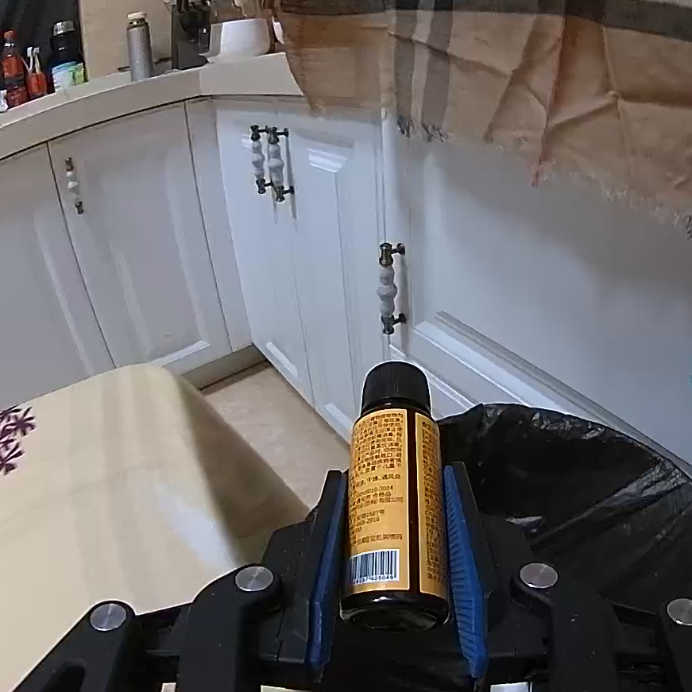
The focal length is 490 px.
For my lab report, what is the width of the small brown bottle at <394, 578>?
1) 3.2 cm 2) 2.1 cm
2
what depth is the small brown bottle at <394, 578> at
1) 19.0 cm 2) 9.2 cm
2
